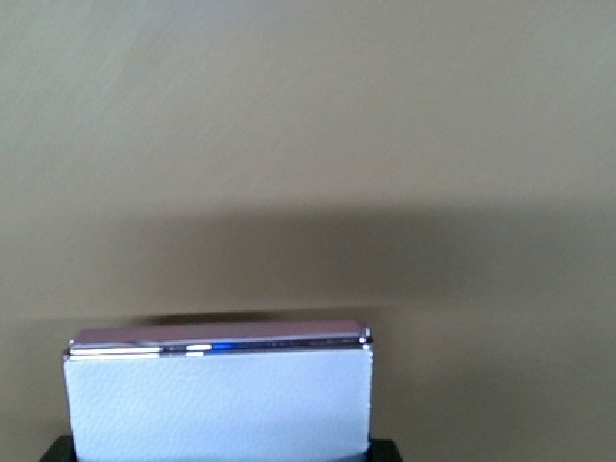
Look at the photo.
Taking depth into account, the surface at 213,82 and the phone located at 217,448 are 4.0 inches apart.
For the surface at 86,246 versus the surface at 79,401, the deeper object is the surface at 86,246.
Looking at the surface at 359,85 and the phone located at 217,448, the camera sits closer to the phone located at 217,448.
